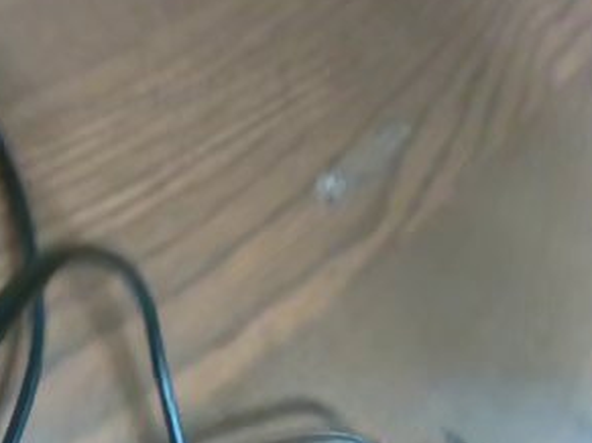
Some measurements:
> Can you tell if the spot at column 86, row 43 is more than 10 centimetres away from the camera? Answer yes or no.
yes
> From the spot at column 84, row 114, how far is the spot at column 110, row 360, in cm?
approx. 8.1 centimetres
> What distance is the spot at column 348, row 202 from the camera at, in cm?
approx. 30.7 centimetres
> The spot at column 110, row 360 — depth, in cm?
approx. 20.5 centimetres
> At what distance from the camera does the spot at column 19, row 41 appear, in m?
approx. 0.202 metres
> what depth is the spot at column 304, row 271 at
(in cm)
approx. 27.7 centimetres
